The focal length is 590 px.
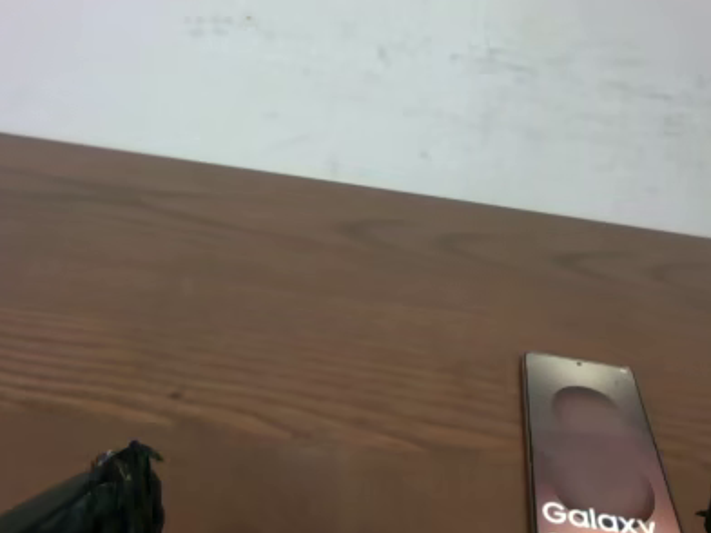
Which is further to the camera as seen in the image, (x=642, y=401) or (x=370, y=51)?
(x=370, y=51)

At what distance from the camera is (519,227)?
57.2 centimetres

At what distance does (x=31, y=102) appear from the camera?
1.981 feet

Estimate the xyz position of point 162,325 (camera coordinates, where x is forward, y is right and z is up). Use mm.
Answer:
(391, -120, -38)

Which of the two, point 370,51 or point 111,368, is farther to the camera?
point 370,51

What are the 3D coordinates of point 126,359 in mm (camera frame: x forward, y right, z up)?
(361, -132, -55)

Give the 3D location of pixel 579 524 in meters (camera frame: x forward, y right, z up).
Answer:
(0.276, 0.111, -0.128)

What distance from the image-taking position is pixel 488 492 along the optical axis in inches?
11.65

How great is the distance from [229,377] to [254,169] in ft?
1.014

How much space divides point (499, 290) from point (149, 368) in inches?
10.31

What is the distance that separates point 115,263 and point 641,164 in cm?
49.2

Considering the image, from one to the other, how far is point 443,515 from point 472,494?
0.021 metres

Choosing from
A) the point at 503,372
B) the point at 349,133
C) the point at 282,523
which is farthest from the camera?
the point at 349,133

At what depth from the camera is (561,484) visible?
0.975ft

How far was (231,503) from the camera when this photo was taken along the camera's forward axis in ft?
0.924

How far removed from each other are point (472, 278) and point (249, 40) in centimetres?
29.6

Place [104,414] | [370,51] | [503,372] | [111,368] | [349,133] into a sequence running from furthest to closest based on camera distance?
[349,133] → [370,51] → [503,372] → [111,368] → [104,414]

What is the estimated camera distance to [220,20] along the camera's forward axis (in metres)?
0.549

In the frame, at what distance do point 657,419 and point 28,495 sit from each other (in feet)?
1.130

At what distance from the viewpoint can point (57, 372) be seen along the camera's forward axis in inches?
13.71

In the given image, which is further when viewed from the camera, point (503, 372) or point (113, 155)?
point (113, 155)

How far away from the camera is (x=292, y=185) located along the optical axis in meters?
0.595

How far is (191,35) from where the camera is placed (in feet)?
1.830
